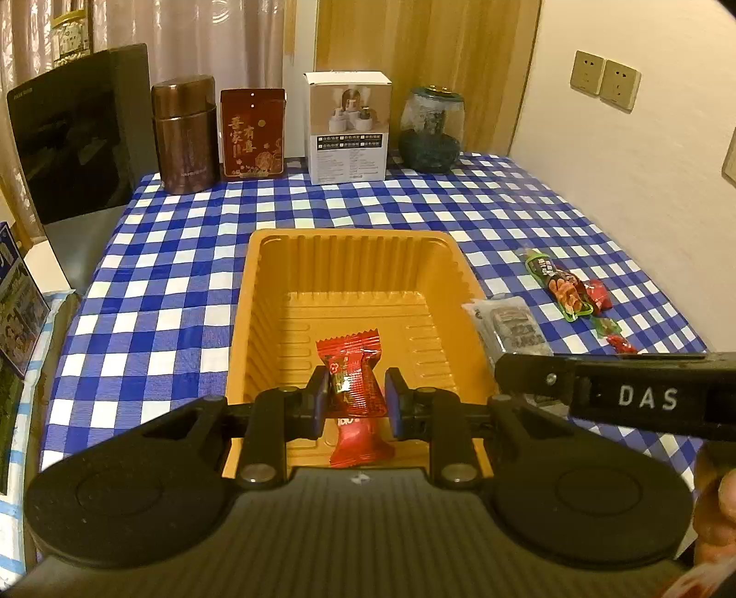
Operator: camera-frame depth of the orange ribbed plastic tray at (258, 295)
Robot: 28.4 cm, roughly.
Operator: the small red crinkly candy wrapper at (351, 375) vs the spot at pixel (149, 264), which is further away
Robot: It would be the spot at pixel (149, 264).
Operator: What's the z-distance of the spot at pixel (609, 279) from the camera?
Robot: Estimated at 43.6 cm.
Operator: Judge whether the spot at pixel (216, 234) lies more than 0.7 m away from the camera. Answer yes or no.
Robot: no
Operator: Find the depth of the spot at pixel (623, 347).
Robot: Approximately 31.9 cm.
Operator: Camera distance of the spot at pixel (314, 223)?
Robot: It's 47.9 cm away.
